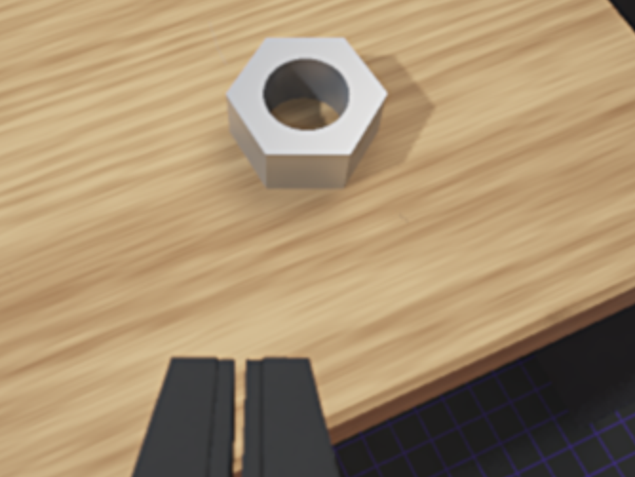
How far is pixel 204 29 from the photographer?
0.688ft

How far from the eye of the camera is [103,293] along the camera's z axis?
7.04 inches

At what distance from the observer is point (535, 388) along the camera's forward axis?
2.603ft

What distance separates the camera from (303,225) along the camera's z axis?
18.8 centimetres

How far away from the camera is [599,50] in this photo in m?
0.213

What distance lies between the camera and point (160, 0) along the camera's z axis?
0.699 ft

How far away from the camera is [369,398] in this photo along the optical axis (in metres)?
0.173

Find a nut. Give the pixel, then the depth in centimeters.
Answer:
(305, 78), 19.5 centimeters
